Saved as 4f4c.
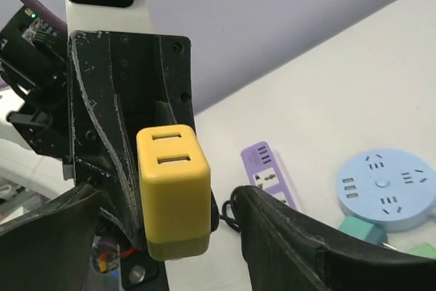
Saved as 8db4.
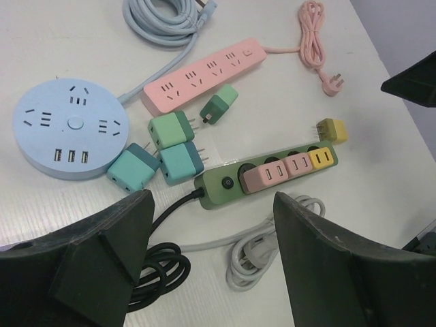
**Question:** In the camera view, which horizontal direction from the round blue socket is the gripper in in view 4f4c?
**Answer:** left

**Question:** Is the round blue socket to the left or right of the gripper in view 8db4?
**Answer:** left

